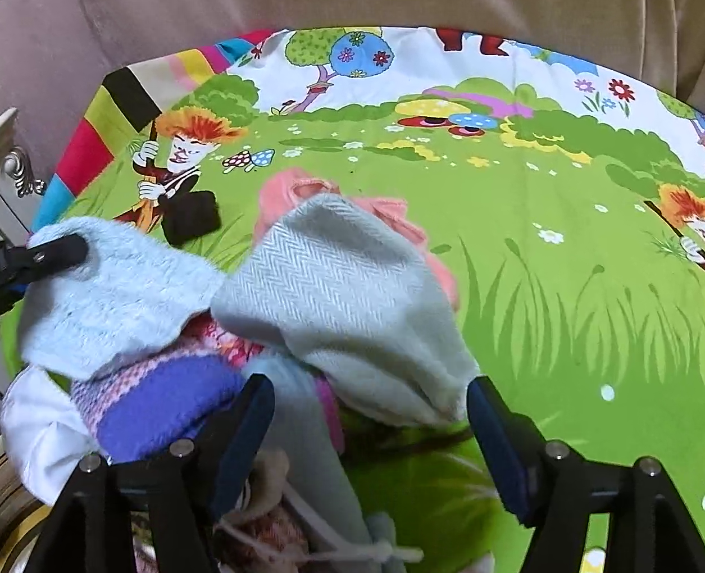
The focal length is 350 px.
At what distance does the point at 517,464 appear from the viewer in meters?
0.07

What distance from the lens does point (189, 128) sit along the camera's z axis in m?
0.38

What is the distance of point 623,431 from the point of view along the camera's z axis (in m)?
0.14

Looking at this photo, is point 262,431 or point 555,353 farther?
point 555,353

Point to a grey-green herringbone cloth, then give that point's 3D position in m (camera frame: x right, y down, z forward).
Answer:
[342, 304], at (-0.003, 0.005, 0.108)

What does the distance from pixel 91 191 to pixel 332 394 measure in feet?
1.18

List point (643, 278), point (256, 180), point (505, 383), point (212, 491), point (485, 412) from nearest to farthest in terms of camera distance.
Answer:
1. point (212, 491)
2. point (485, 412)
3. point (505, 383)
4. point (643, 278)
5. point (256, 180)

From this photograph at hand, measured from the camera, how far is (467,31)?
0.38m

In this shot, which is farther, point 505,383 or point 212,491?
point 505,383

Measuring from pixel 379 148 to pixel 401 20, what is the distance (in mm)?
266

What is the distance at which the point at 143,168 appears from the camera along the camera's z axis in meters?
0.34

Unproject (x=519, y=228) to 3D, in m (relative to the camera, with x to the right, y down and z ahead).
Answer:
(0.126, -0.044, 0.238)

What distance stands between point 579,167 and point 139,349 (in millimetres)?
382

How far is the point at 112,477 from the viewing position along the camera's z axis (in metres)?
0.06

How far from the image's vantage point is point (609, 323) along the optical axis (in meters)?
0.18

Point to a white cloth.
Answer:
[40,437]

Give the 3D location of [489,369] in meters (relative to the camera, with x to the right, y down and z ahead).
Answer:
(0.077, 0.047, 0.180)

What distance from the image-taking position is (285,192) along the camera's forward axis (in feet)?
0.56

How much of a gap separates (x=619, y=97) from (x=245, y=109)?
0.54 meters
